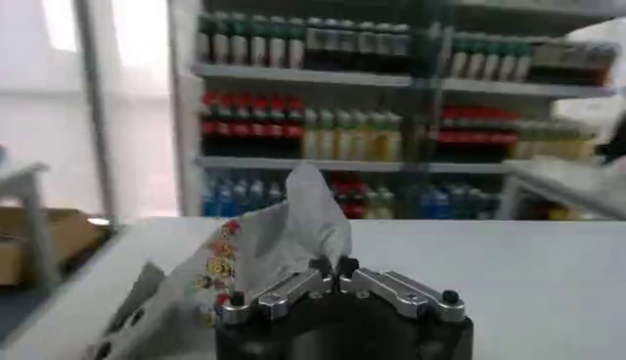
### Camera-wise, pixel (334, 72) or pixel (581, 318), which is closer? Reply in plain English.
Pixel (581, 318) is closest.

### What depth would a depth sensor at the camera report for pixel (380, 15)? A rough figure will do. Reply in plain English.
It's about 5ft away.

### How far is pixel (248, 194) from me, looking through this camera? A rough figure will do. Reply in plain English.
I'd estimate 5ft.

